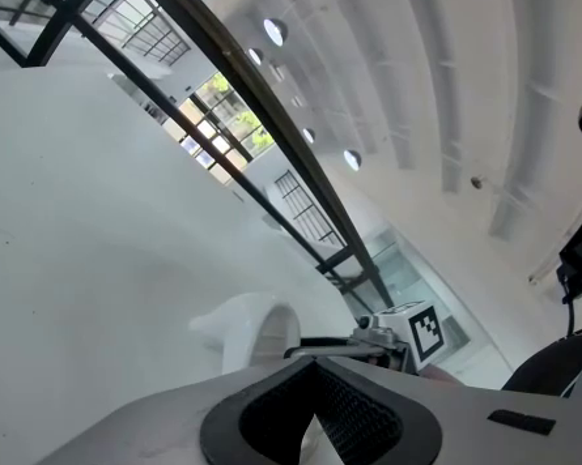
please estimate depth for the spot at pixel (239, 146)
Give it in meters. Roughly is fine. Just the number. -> 6.7
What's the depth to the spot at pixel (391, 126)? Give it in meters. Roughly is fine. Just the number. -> 4.5
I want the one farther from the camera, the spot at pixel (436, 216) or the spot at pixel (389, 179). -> spot at pixel (389, 179)
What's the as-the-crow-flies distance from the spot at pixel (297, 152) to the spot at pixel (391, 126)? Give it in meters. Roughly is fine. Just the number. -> 5.2
